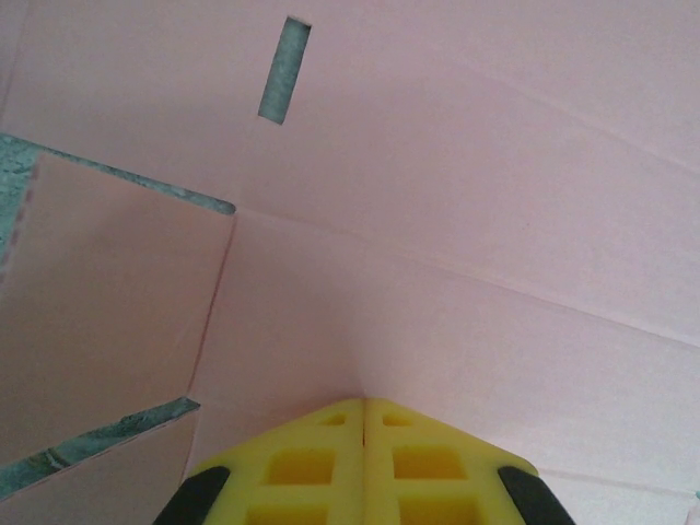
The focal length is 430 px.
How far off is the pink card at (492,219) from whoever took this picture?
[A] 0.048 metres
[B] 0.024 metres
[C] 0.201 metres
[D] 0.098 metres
[D]
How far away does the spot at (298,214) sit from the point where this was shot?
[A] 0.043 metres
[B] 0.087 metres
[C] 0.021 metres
[B]
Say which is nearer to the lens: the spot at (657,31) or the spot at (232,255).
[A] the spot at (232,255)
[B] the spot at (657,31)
[A]
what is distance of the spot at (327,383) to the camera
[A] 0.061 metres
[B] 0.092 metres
[B]
